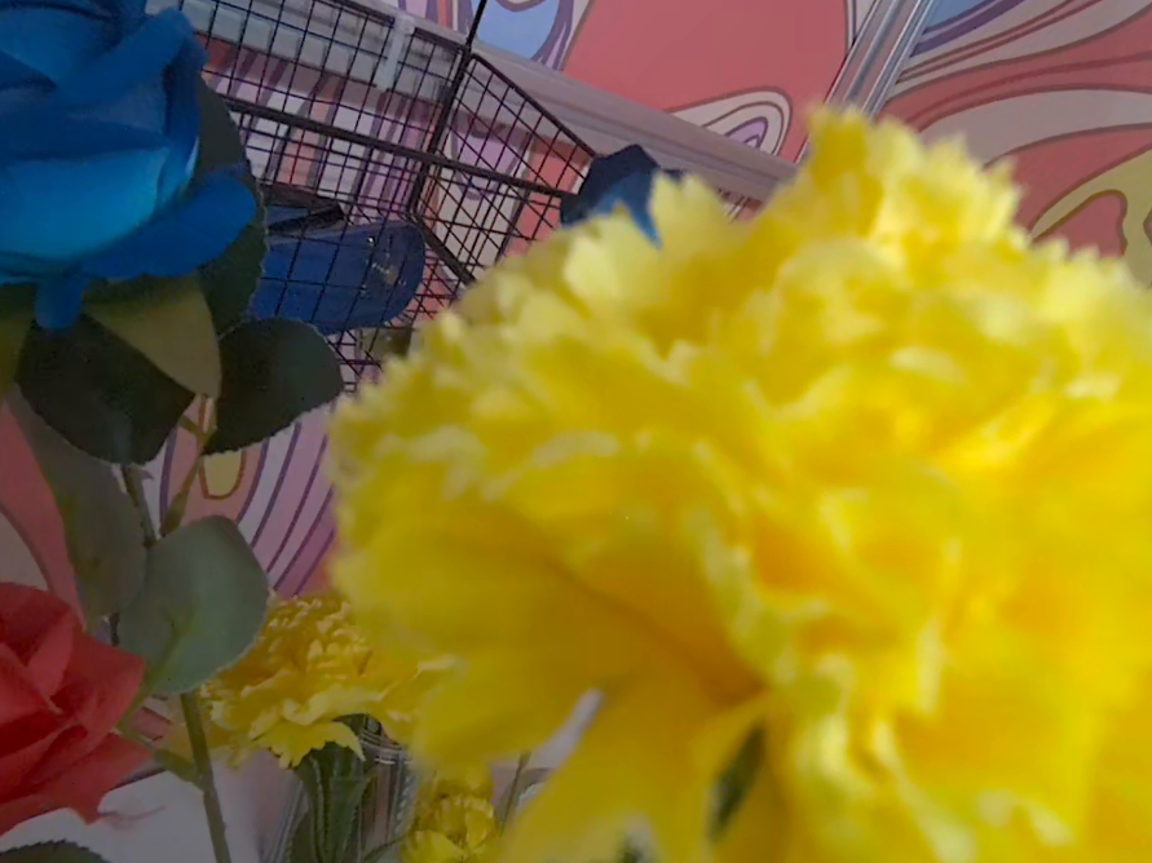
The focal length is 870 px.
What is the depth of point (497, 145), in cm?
48.8
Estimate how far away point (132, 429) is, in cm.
16.9
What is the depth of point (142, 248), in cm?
14.8
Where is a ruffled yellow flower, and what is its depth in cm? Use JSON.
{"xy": [282, 703], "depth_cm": 20.1}
